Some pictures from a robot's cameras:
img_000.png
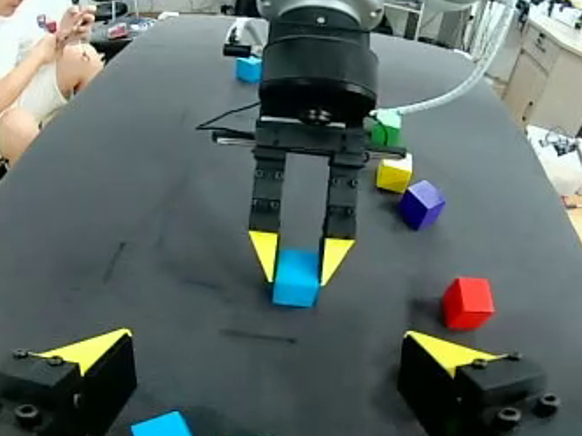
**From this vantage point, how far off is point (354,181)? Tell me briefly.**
The distance from the camera to point (354,181) is 10.0 inches.

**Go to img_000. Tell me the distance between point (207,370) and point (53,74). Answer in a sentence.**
Taking depth into account, point (207,370) and point (53,74) are 47.7 inches apart.

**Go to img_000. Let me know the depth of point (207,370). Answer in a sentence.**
Seen from the camera, point (207,370) lies at a depth of 9.1 inches.

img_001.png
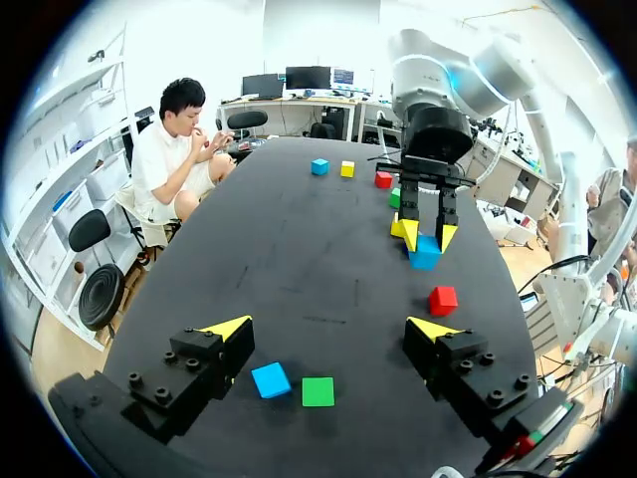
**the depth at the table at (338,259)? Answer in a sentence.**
The distance between the lens and the table at (338,259) is 12.7 inches.

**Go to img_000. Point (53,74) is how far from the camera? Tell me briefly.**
Measured from the camera, point (53,74) is 39.0 inches away.

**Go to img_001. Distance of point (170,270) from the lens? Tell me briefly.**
The z-distance from the camera to point (170,270) is 10.9 inches.

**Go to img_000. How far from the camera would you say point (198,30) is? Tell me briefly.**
The z-distance from the camera to point (198,30) is 25.0 inches.

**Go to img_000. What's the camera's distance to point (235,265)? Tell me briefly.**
The image puts point (235,265) at a depth of 11.5 inches.

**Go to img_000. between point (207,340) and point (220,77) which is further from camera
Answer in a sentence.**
Given point (207,340) and point (220,77), the farther one from the lens is point (220,77).

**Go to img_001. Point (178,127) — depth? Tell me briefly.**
The camera sees point (178,127) at a depth of 26.3 inches.

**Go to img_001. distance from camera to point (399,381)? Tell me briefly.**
The depth at point (399,381) is 7.6 inches.

